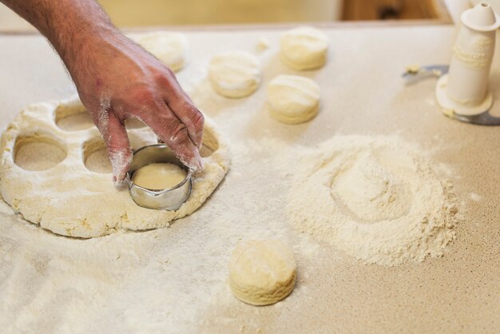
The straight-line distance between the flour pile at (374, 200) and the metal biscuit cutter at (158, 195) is twenty-three centimetres.
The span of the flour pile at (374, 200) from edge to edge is eighteen centimetres.
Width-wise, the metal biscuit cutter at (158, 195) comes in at seven centimetres.
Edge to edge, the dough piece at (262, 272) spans seven centimetres.
